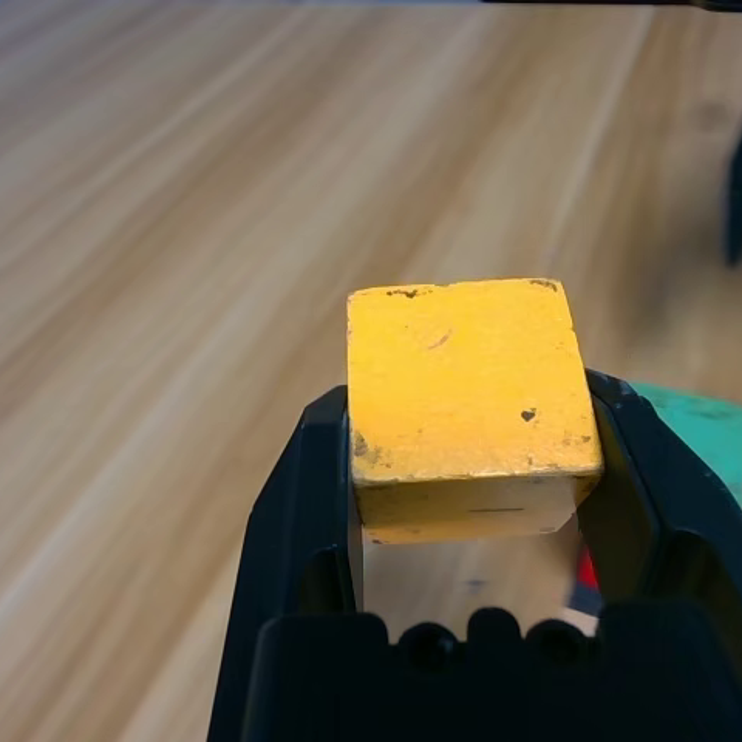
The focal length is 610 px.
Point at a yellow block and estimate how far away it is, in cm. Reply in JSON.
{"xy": [476, 436], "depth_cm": 10.2}
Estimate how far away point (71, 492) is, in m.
0.300
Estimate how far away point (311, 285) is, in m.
0.378
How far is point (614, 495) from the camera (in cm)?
9.5
